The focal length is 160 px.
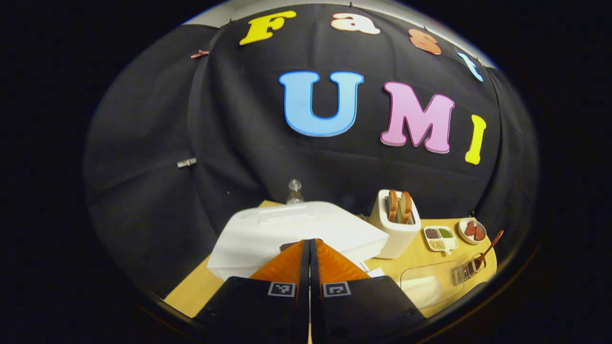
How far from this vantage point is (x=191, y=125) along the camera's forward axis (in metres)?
0.548

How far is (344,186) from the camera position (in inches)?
24.04

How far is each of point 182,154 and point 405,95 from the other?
1.016m

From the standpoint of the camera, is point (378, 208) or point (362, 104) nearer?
point (378, 208)

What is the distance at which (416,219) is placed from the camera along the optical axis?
318 mm

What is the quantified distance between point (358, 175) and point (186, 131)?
832mm

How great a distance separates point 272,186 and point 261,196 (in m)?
0.094

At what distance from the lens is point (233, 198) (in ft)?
2.378

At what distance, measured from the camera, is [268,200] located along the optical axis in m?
0.691

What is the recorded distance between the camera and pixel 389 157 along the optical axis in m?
0.535

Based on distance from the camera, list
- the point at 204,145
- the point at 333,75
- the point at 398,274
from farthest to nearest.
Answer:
the point at 204,145 > the point at 333,75 > the point at 398,274

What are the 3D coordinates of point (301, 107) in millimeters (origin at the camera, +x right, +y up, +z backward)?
(-21, 291, -527)

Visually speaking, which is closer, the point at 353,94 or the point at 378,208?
the point at 378,208

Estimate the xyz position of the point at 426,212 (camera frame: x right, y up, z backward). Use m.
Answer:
(0.585, -0.206, -0.560)

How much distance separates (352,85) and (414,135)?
32.6 centimetres

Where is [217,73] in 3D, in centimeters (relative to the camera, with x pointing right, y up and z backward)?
(-42.2, 54.3, -46.2)

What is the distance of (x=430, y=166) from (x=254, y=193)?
81.1cm

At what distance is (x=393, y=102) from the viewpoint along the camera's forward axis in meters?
0.448

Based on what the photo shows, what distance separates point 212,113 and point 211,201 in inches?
20.03

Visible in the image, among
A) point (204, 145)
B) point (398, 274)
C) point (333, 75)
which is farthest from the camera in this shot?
point (204, 145)

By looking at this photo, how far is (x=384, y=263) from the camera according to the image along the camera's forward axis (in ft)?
1.136

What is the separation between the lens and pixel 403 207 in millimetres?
348

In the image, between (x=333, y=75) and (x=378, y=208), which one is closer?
(x=378, y=208)
